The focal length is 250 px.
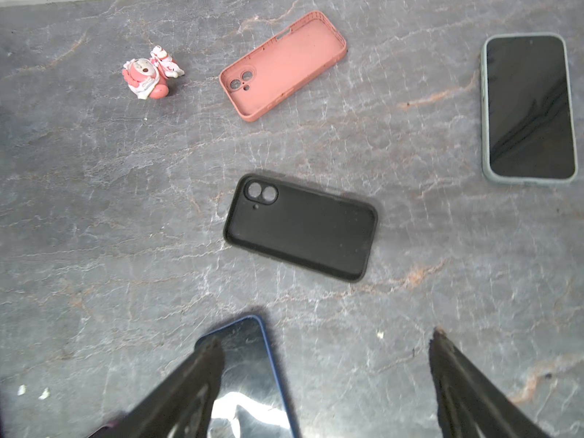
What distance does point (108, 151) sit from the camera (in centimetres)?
34.7

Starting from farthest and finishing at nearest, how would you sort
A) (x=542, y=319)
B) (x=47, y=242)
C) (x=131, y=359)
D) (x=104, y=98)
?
(x=104, y=98), (x=47, y=242), (x=131, y=359), (x=542, y=319)

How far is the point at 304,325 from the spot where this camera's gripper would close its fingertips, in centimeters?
14.8

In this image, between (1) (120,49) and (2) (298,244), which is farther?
(1) (120,49)

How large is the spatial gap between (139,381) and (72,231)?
0.19m

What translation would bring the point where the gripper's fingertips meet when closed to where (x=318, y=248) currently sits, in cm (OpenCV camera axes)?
(1.6, -2.0, 14.9)

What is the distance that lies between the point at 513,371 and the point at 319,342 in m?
0.16

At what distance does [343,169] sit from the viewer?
0.26 metres

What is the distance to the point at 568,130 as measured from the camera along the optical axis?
0.634 ft

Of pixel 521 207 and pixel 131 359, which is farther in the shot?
pixel 131 359

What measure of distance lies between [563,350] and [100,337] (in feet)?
1.42

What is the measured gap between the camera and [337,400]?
8.50 inches

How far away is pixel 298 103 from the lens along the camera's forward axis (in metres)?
0.29

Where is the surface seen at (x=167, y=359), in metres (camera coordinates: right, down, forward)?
(-0.120, 0.129, 0.267)

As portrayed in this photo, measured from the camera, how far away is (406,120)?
248 millimetres

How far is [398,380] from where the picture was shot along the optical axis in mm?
205

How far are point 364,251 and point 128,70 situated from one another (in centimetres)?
33.7

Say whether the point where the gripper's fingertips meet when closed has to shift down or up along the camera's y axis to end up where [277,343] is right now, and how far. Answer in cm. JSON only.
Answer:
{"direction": "down", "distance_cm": 6.2}

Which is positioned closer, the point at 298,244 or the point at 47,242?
the point at 298,244

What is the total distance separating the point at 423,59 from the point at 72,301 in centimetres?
46.7

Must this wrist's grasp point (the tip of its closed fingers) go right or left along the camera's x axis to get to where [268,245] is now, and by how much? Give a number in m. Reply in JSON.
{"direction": "left", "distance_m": 0.034}

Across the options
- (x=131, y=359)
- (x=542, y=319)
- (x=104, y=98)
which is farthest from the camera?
(x=104, y=98)

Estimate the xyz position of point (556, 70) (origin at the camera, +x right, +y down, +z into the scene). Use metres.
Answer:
(0.260, -0.137, 0.206)

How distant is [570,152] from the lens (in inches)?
7.46

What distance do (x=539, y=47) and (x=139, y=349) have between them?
1.633 ft

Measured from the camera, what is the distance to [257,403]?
0.768 feet

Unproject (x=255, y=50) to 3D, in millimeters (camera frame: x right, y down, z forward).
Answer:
(-43, -196, 309)
